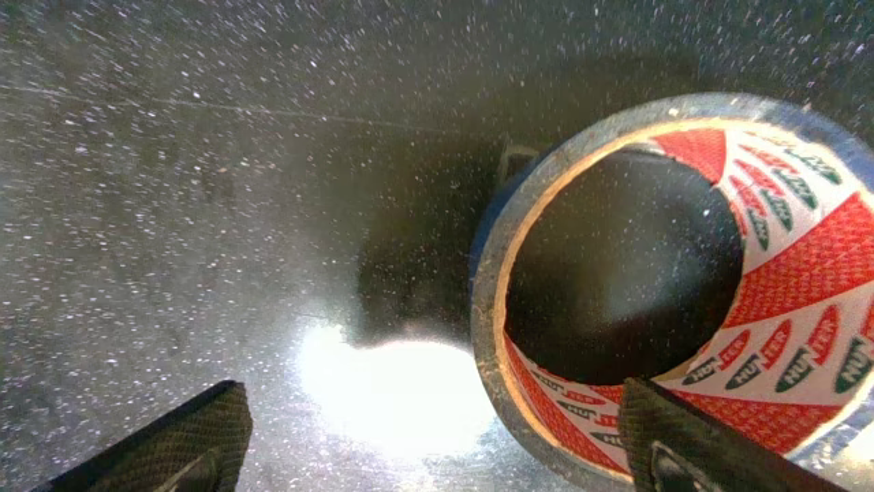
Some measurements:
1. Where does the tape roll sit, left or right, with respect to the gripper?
right
